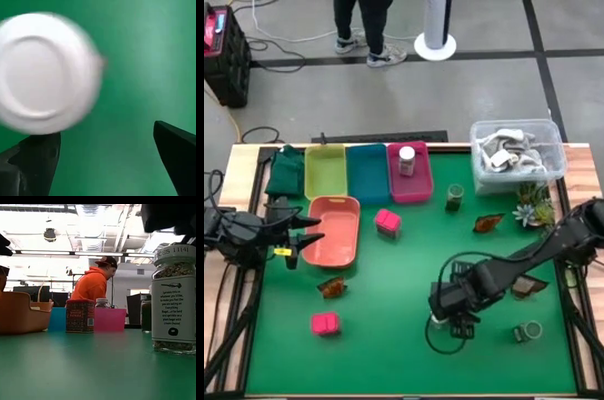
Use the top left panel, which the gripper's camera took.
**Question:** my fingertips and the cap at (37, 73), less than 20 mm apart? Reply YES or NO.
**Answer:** NO

